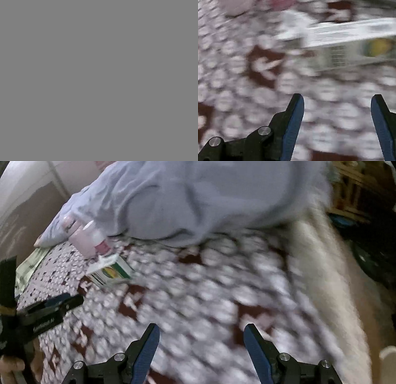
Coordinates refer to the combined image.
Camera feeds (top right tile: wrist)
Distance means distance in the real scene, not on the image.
Can you estimate how far pixel (315,136) is from pixel (389,5)?
8.8 inches
What's the range from the camera to pixel (295,74)?
8.4 inches
I'd like the distance from the camera to pixel (389,5).
8.9 inches
Work out how far pixel (309,74) is from the camera's viewpoint.
8.2 inches
What is the depth value of pixel (381,50)?
6.7 inches
So which is further, pixel (315,136) or pixel (208,87)?
Pixel (208,87)
depth from camera for pixel (255,39)
9.8 inches
